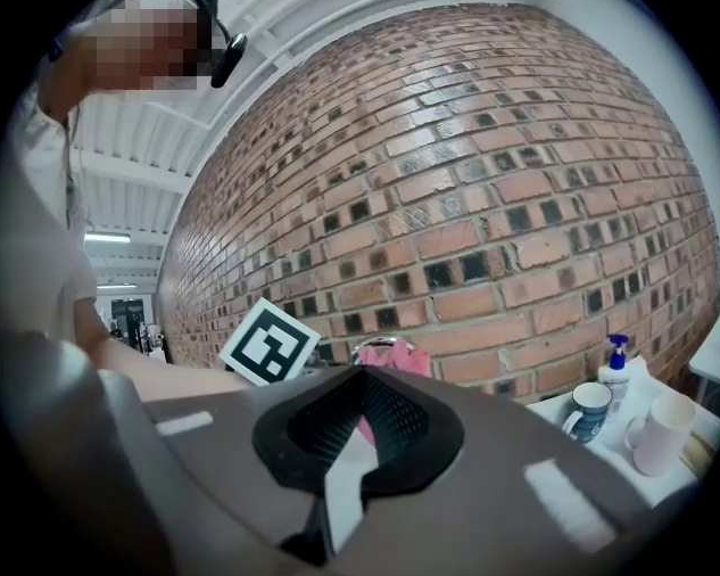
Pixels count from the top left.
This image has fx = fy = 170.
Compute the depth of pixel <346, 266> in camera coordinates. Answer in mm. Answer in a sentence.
Pixel <346, 266> appears at a camera distance of 380 mm.
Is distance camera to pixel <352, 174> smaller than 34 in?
Yes
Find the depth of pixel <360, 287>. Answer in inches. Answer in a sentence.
The distance from the camera to pixel <360, 287> is 14.4 in.
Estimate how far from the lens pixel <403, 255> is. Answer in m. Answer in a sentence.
Pixel <403, 255> lies at roughly 0.324 m from the camera.
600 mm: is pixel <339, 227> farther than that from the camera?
No
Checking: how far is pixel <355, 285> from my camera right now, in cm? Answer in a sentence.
Looking through the camera, pixel <355, 285> is about 37.1 cm away.
